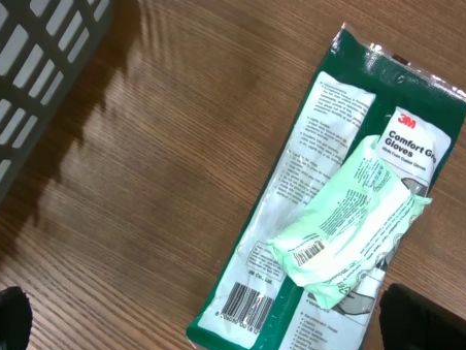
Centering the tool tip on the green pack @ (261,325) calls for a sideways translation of 0.04 m to the right.
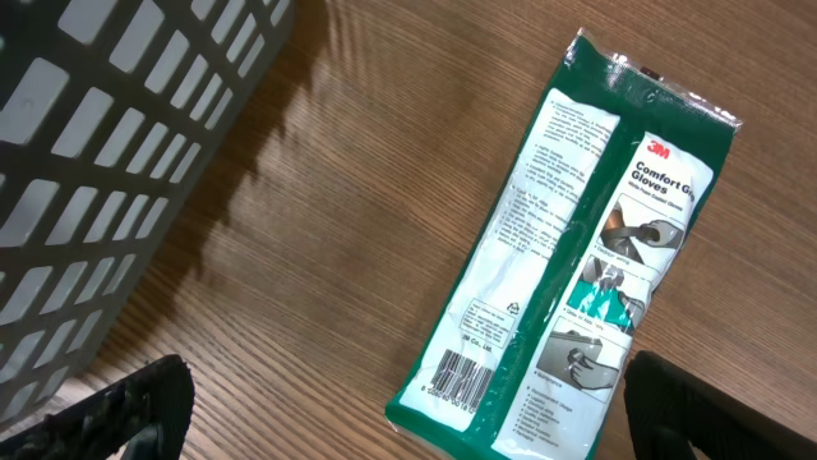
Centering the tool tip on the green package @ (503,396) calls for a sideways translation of 0.06 m to the right.
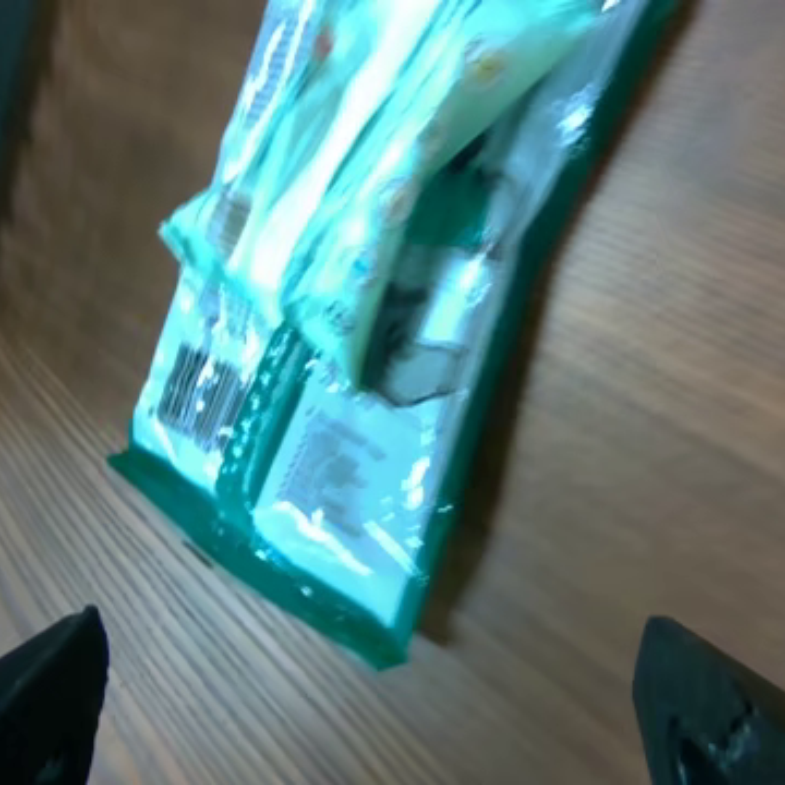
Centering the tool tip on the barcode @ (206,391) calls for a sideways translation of 0.06 m to the left.
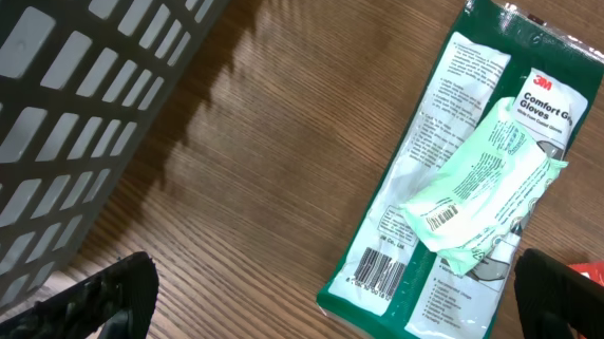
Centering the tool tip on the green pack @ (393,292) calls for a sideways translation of 0.04 m to the right.
